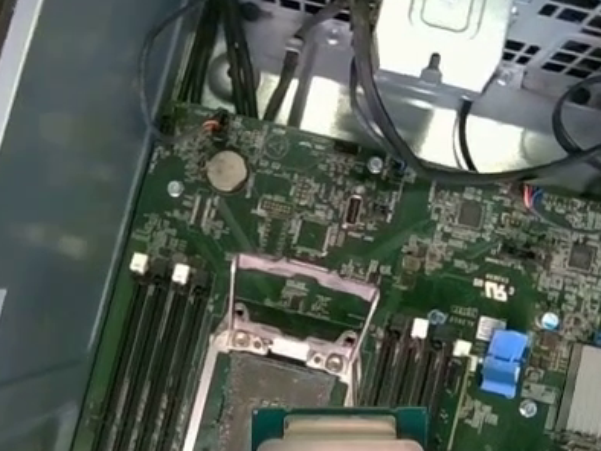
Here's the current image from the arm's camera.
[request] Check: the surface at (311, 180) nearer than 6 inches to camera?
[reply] No
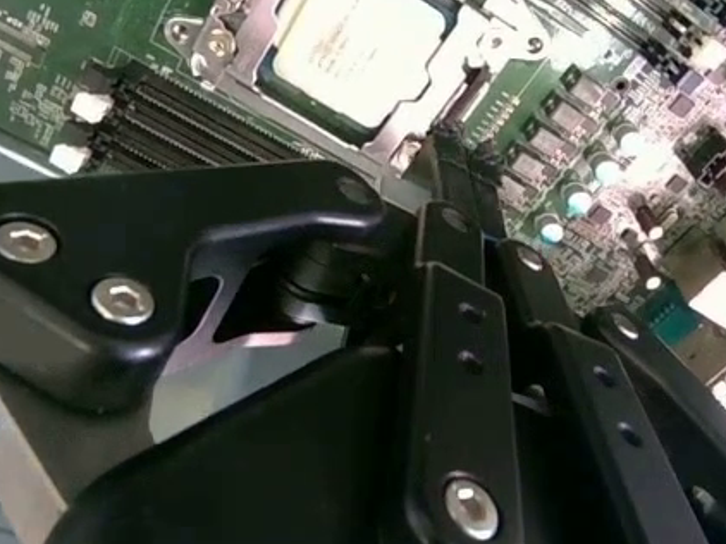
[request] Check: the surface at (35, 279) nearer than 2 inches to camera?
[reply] No
